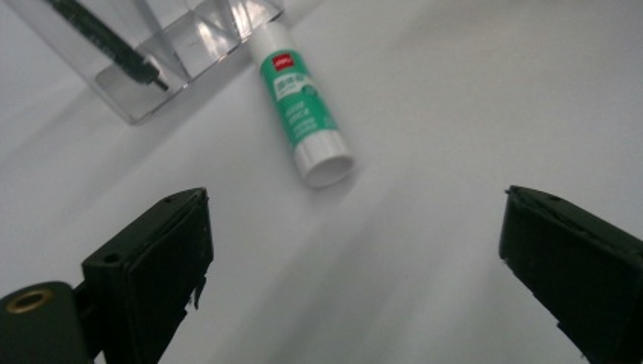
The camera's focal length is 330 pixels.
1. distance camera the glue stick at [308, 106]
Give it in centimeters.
about 15.3 centimeters
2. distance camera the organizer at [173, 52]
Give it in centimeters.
about 20.6 centimeters
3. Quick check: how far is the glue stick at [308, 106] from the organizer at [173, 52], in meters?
about 0.112 meters
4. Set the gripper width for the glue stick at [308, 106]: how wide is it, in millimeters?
about 22 millimeters
